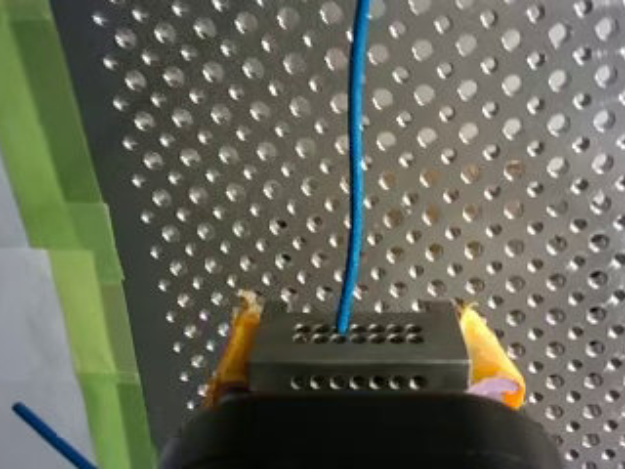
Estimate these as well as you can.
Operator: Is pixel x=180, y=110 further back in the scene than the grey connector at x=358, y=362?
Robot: yes
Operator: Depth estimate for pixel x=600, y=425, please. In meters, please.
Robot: 0.316 meters
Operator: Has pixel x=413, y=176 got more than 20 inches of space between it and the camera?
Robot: no
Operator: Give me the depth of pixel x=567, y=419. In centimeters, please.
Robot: 31.9 centimeters
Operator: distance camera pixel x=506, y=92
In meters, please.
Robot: 0.268 meters
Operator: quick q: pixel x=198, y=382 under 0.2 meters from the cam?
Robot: no
